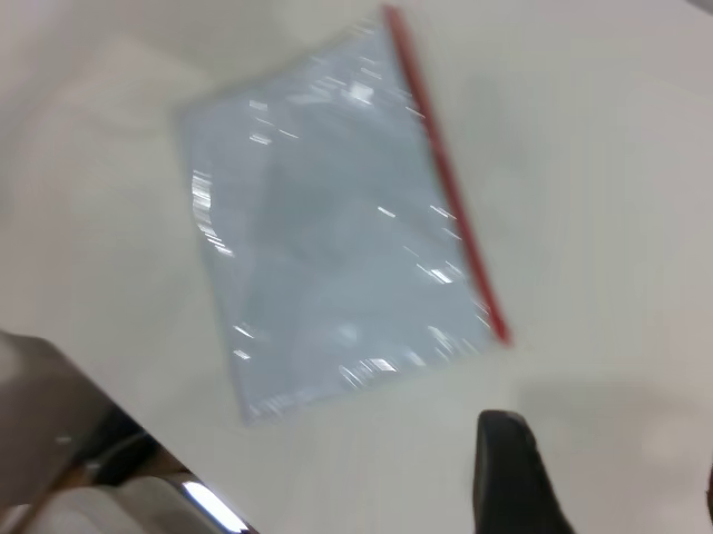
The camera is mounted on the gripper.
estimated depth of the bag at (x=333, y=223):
598 mm
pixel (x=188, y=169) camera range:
646 mm
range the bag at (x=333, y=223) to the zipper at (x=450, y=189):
106 mm
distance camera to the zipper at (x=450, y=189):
576 mm
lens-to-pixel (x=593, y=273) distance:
537 mm
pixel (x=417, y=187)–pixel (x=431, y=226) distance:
37 mm
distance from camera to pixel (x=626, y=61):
557 mm
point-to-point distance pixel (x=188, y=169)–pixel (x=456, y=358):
307 mm
